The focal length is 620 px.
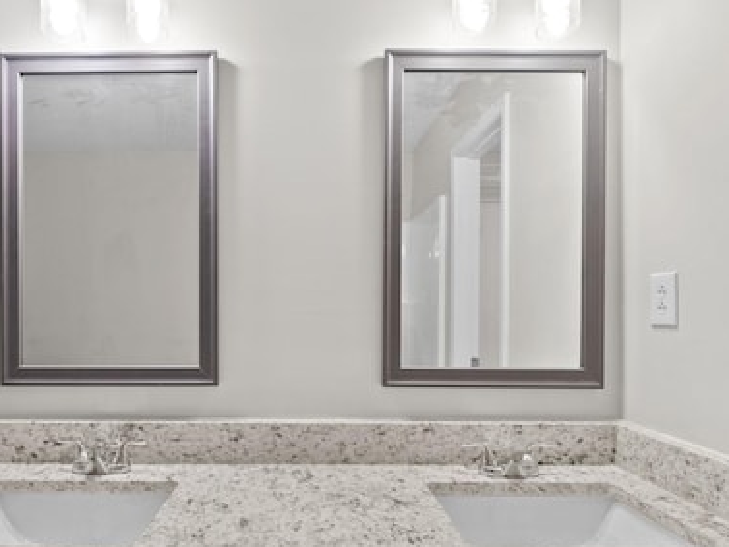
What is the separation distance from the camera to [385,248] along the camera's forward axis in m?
1.49

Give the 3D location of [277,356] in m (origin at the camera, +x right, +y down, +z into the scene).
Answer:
(-0.21, 0.20, 1.47)

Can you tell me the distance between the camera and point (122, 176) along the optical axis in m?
1.44

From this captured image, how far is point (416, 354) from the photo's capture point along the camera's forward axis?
149 cm

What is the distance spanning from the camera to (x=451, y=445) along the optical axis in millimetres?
1461

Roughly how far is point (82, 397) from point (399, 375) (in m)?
0.77

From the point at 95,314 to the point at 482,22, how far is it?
1127mm

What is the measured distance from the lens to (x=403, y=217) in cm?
149

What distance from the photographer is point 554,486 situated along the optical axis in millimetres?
1354

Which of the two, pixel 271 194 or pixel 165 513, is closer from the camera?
pixel 165 513

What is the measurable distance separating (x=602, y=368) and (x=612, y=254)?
0.27 meters

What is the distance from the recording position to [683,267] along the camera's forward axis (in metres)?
1.32

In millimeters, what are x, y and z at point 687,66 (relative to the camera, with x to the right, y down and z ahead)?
(637, -409, 1325)

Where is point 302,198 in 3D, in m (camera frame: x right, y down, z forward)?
(-0.15, -0.18, 1.50)

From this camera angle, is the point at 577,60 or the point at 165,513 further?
the point at 577,60

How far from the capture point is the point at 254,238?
1480 mm

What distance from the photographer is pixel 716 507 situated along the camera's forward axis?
1.16m

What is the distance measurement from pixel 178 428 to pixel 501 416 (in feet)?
2.52

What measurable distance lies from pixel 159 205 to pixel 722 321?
119 centimetres

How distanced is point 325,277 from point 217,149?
402 millimetres

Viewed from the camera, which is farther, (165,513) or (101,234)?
(101,234)
